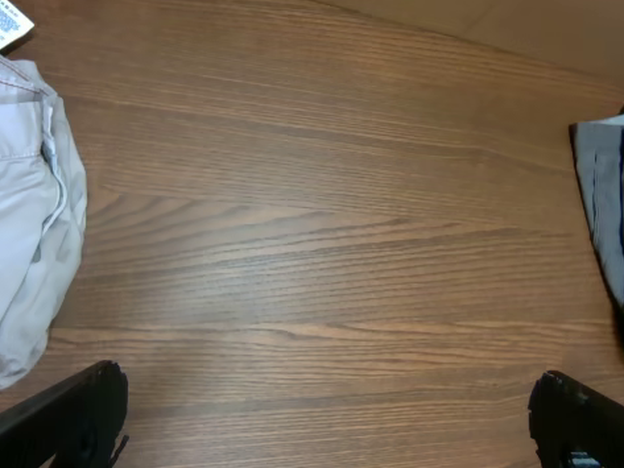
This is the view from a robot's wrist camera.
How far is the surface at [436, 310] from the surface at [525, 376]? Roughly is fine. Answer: about 0.15 m
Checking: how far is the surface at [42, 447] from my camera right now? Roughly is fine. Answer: about 0.07 m
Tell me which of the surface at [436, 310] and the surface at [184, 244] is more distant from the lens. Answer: the surface at [436, 310]
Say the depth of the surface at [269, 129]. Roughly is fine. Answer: about 0.47 m
